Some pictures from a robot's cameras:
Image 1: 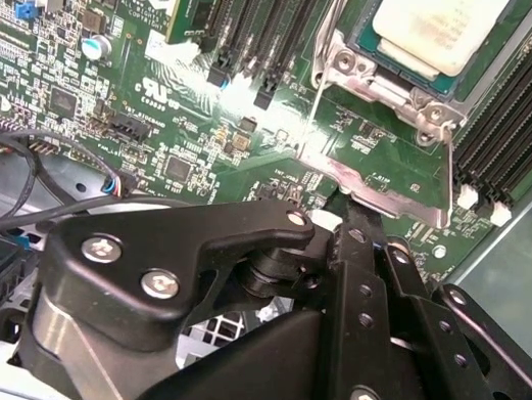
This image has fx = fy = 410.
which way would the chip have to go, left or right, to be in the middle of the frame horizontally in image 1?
Right
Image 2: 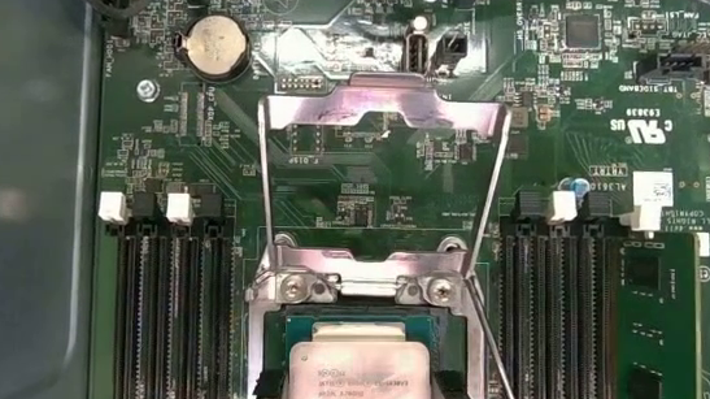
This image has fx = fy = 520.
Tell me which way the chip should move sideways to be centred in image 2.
Left
